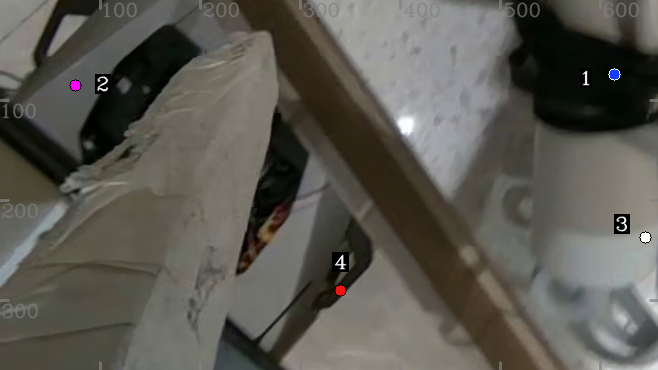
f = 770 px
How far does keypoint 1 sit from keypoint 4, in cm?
distance from keypoint 4 to keypoint 1 is roughly 119.4 cm
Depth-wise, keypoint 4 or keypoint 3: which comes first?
Of keypoint 4 and keypoint 3, nearest the camera position is keypoint 3.
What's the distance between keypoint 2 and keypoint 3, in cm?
In the real scene, keypoint 2 and keypoint 3 are separated by 104.4 cm, point to point.
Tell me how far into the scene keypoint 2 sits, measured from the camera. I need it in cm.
The estimated depth of keypoint 2 from the camera is 113.5 cm.
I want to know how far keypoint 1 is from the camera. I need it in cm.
From where the picture was taken, keypoint 1 is about 16.6 cm away.
